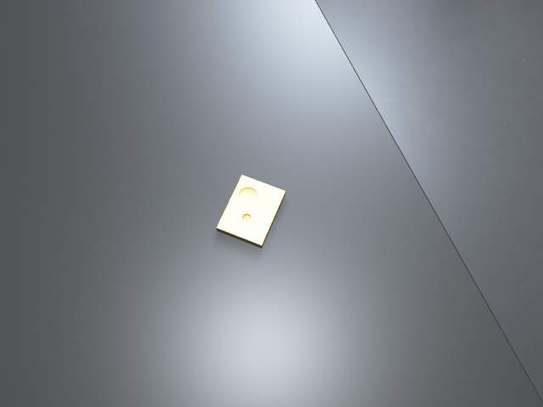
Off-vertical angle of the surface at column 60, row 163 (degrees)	90
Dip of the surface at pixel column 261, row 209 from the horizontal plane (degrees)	0
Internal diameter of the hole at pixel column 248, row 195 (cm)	2
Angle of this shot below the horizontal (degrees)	67
